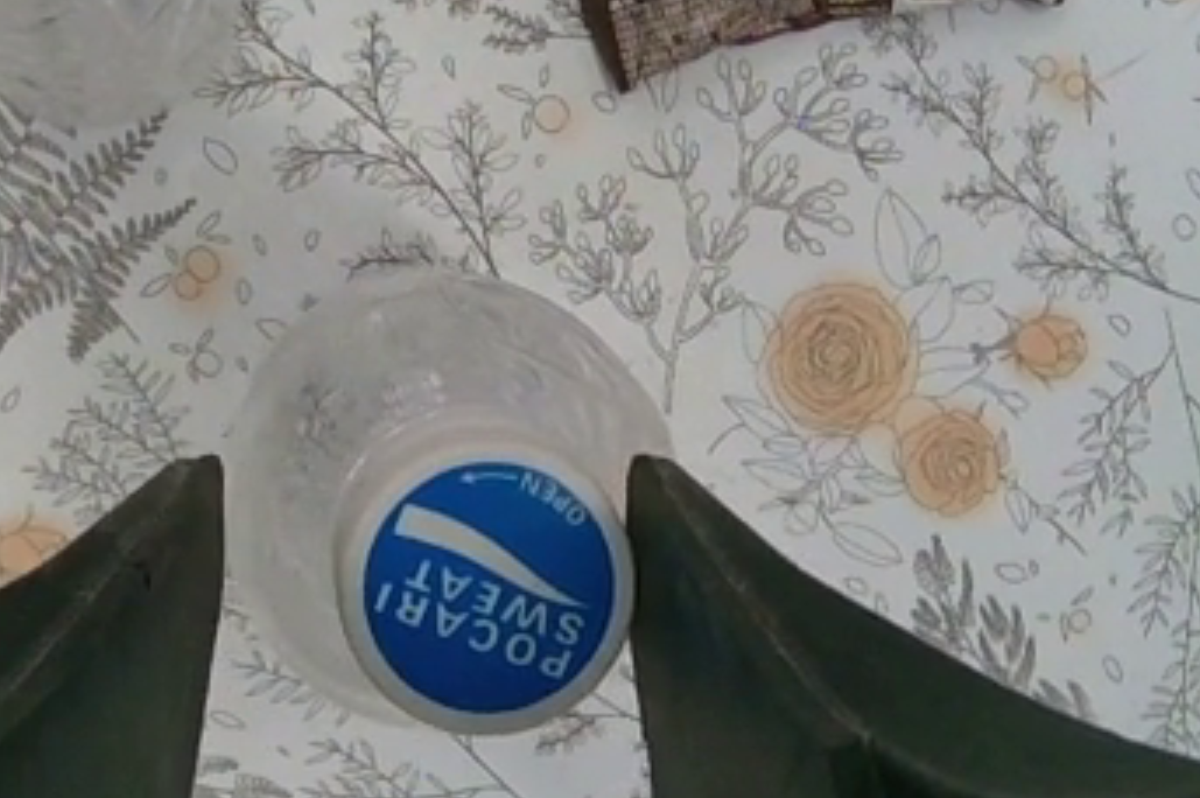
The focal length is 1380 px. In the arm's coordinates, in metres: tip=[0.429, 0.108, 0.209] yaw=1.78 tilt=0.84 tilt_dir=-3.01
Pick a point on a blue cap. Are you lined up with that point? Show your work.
Blue cap: at (484, 561)
Where the gripper would land if lowered straight down: (422, 489)
Offset right in the image ≈ 0.004 m
Offset up in the image ≈ -0.003 m
Image right, in the arm's axes = (cos(yaw), sin(yaw)) = (cos(1.78), sin(1.78)) = (-0.208, 0.978)
Image up, in the arm's axes = (-sin(yaw), cos(yaw)) = (-0.978, -0.208)
Move = offset right × image right + offset up × image up = 0.004 × (-0.208, 0.978) + (-0.003) × (-0.978, -0.208) = (0.002, 0.005) m
Goal = tip + move = (0.429, 0.108) + (0.002, 0.005) = (0.431, 0.113) m
Length of the move = √(0.002² + 0.005²) = 0.005 m
Lined up (within 0.02 m)? 0.005 < 0.02, so yes
